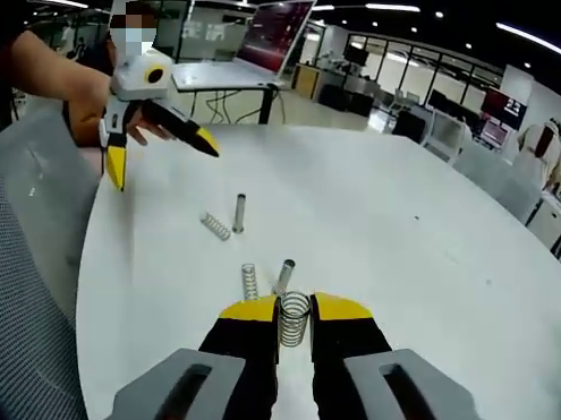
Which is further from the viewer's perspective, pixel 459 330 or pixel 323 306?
pixel 459 330

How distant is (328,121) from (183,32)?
13.363 ft

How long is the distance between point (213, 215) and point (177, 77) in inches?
15.15

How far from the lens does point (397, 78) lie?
478.3 cm

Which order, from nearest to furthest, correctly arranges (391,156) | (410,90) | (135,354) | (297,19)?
(135,354) → (297,19) → (391,156) → (410,90)

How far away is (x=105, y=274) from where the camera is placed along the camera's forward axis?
22.1cm

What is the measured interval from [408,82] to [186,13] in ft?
18.444

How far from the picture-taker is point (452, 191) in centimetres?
65.7

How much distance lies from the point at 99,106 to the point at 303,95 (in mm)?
5162

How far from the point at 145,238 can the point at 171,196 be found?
99mm

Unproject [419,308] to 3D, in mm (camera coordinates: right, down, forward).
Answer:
(192, 143, 275)

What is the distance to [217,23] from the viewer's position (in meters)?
4.213

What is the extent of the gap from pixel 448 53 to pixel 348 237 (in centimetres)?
608.8

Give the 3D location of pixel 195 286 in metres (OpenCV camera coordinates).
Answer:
(-0.095, 0.088, 0.249)

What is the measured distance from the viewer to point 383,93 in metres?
4.913

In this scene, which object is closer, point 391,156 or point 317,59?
point 391,156

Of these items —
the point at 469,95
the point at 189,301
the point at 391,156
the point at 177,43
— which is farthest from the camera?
the point at 177,43

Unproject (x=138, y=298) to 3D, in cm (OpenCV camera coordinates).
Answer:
(-15.3, 9.8, 21.5)

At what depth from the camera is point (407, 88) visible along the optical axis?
4698mm

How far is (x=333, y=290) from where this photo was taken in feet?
0.937

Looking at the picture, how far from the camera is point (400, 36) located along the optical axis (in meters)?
4.169

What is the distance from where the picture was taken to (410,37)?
4.018 m

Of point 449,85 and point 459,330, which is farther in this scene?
point 449,85
